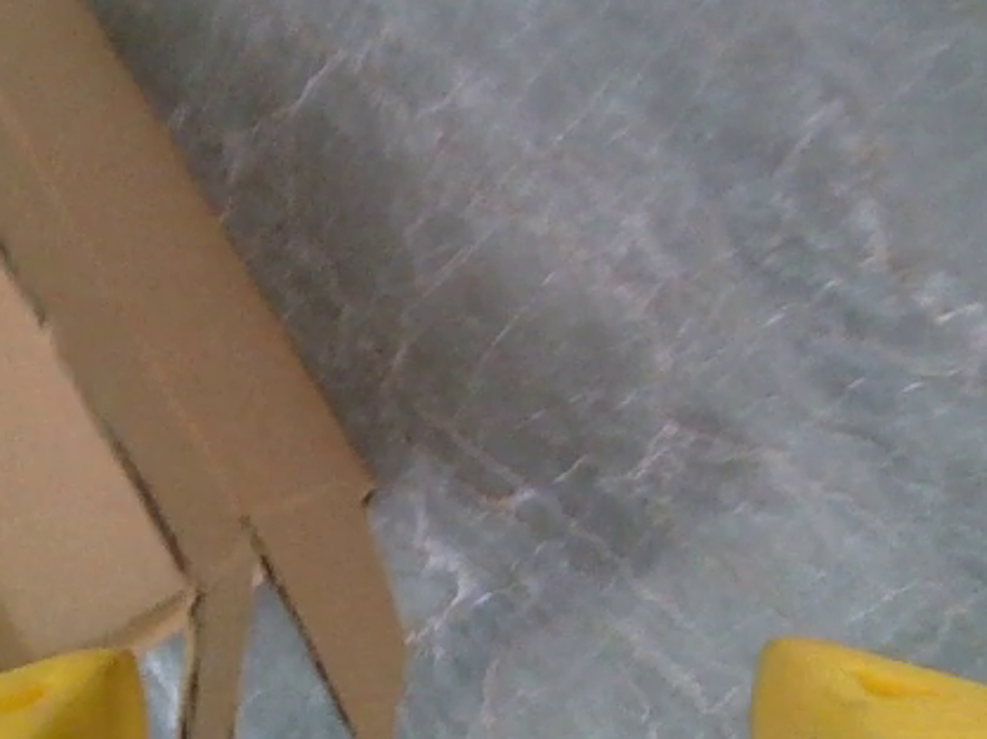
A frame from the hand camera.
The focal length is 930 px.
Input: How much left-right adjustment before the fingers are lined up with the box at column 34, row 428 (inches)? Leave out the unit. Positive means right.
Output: -5.0
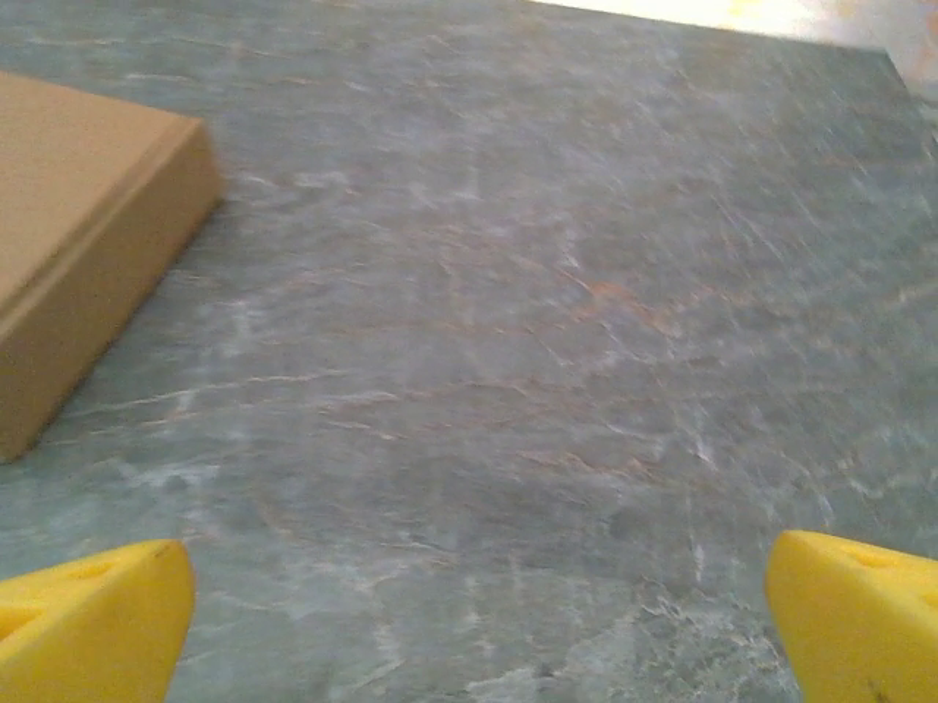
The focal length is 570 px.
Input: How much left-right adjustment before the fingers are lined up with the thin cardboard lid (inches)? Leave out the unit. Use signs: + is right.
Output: -6.0
